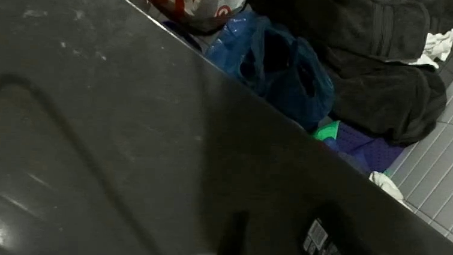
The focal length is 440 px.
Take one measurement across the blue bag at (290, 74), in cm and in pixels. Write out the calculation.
Physical size ≈ 34.0 cm
Opposite edges: (224, 27), (333, 104)
Size in the image = √((333 − 224)² + (104 − 27)²) = 133 px
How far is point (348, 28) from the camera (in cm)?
116.1
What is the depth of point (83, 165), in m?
0.302
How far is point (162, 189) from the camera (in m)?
0.313
